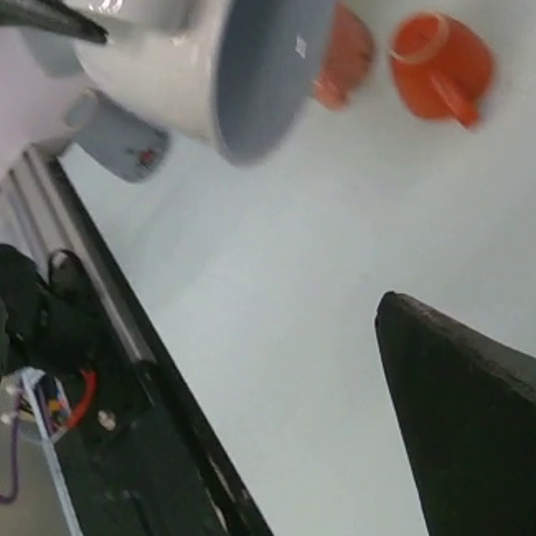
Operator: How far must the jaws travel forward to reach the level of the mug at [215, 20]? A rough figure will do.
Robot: Around 0.08 metres forward.
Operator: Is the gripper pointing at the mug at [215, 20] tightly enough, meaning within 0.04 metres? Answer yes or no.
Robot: Yes
